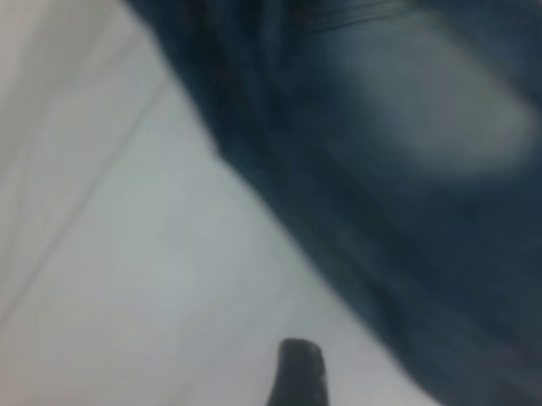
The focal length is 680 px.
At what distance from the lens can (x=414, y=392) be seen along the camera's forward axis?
42.2cm

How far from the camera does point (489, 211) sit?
0.431 metres

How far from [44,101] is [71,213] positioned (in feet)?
0.378

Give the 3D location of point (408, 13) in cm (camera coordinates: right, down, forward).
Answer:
(9.3, -12.9, 47.2)

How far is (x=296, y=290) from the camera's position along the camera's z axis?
18.40 inches

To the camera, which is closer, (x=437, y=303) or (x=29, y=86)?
(x=437, y=303)

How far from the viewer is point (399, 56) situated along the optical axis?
0.468 m

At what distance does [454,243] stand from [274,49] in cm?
18.7

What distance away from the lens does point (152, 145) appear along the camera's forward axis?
0.543m

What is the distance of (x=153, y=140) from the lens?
0.543 m

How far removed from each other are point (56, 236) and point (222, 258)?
0.510ft

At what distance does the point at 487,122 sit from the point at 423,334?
140 mm

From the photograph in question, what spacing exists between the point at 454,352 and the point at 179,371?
18.9 centimetres

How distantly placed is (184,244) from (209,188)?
0.047m

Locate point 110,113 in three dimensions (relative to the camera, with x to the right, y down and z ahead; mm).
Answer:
(-135, -76, 569)

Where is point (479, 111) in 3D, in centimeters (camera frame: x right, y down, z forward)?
(13.3, -5.9, 44.4)

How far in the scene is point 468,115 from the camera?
0.446 meters

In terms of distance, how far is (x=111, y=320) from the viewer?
1.695ft

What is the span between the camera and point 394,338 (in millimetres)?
433
